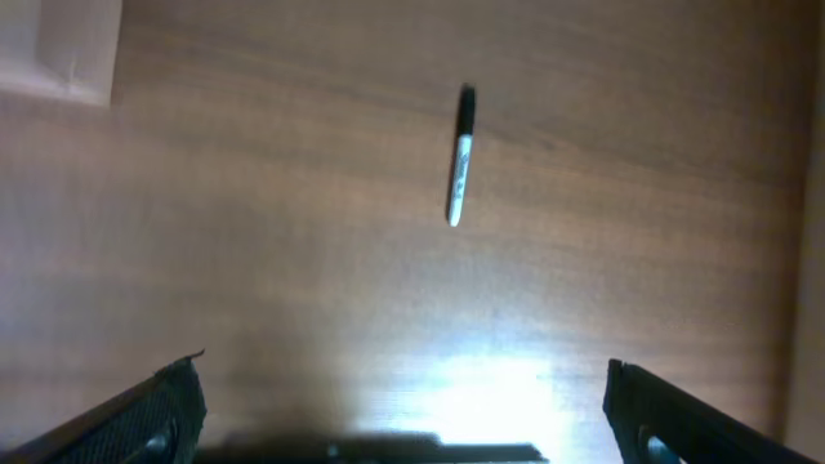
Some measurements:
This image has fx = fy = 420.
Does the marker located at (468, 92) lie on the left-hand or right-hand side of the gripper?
My answer: right.
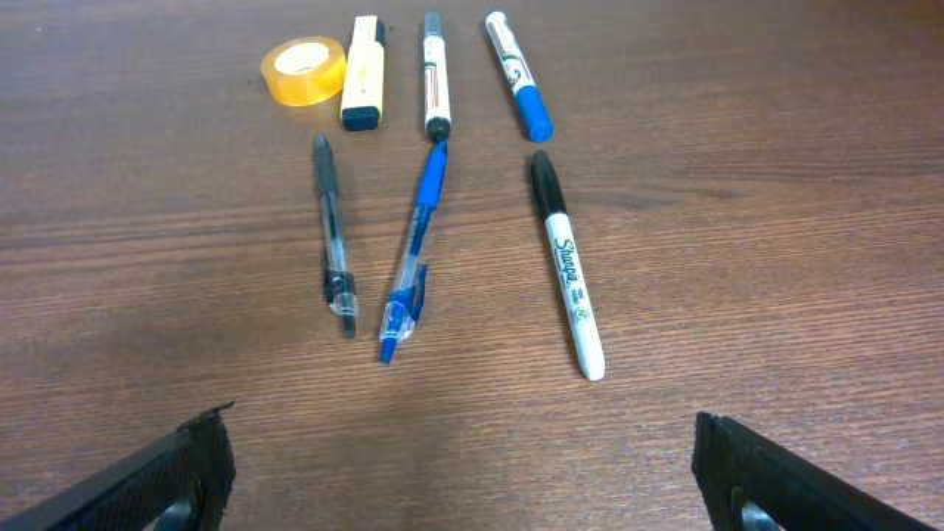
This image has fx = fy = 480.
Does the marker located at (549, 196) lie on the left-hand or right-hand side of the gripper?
My answer: right.
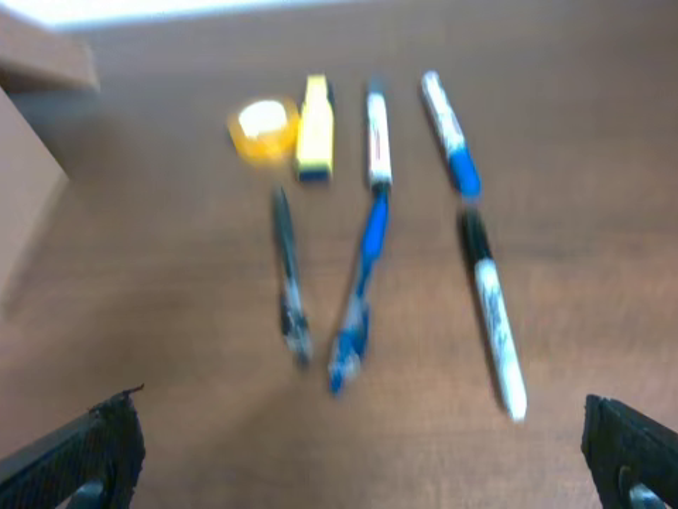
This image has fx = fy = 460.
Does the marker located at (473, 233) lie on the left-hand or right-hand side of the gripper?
My answer: right.
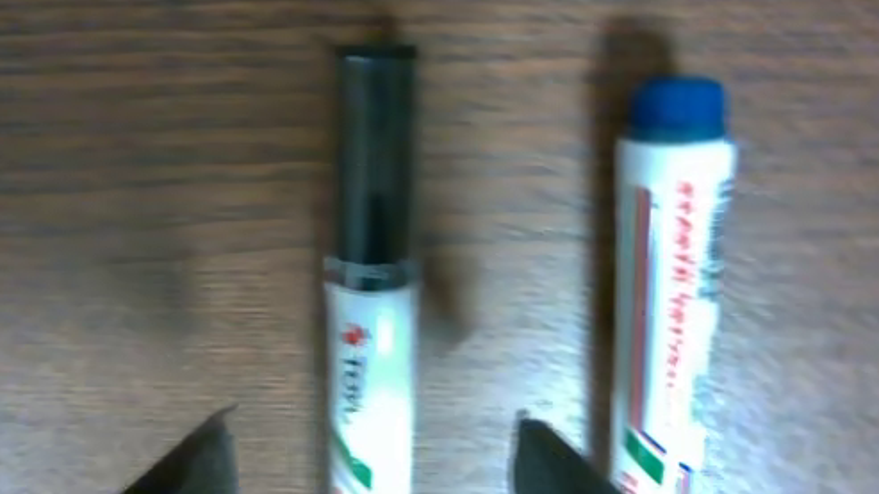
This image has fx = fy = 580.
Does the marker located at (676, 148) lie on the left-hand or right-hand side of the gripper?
My answer: right.
